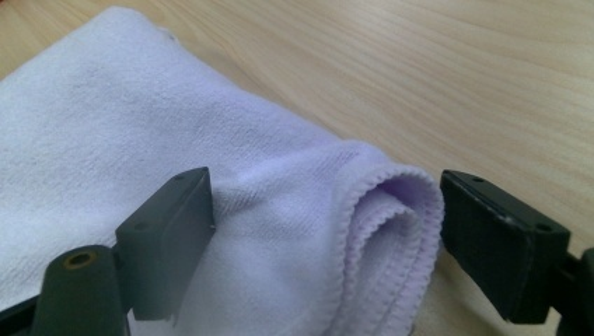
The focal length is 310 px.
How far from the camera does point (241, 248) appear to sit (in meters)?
0.10

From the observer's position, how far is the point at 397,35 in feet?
0.51

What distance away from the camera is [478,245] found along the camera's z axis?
0.08 meters

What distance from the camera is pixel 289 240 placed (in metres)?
0.09

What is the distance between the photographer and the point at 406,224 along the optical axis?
0.279 feet

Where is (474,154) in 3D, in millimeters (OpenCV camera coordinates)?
(70, -5, 118)

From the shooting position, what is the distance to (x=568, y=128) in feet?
0.38

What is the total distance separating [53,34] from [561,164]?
30.4 cm

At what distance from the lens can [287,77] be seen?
15.5 cm

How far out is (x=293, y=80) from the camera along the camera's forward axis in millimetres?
153

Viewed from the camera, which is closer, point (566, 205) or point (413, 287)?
point (413, 287)

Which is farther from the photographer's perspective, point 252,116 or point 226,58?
point 226,58

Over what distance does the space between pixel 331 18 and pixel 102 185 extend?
0.14m

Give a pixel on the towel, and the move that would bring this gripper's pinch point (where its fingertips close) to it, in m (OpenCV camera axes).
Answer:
(269, 219), offset (-0.017, 0.008, -0.017)

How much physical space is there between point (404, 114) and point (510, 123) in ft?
0.14

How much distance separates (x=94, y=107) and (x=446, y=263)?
0.15 m

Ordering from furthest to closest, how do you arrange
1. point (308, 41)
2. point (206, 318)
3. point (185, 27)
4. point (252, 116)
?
1. point (185, 27)
2. point (308, 41)
3. point (252, 116)
4. point (206, 318)

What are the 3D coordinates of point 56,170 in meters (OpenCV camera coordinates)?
(-0.093, 0.001, 0.118)
